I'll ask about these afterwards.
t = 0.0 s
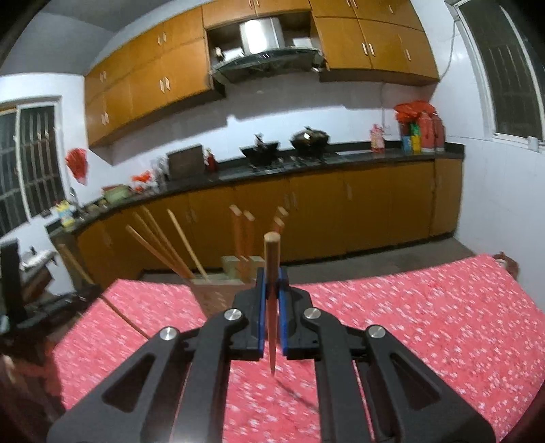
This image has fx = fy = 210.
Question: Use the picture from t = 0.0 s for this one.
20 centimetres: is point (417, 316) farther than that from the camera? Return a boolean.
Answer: true

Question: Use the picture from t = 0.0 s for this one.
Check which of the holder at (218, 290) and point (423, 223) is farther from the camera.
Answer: point (423, 223)

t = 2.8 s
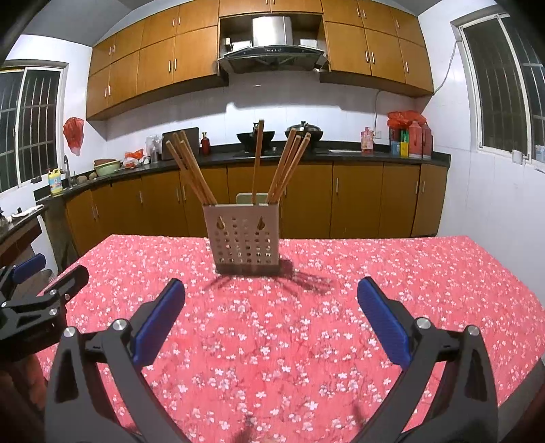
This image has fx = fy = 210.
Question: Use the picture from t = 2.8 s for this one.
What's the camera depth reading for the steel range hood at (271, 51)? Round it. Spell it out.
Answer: one hundred twenty-one centimetres

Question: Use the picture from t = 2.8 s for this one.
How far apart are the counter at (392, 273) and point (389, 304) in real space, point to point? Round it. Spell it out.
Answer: thirty-five centimetres

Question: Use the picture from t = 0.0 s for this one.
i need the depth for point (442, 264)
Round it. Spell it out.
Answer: one hundred nineteen centimetres

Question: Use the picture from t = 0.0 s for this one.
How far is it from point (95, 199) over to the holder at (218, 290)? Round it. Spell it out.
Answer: two hundred thirty-nine centimetres

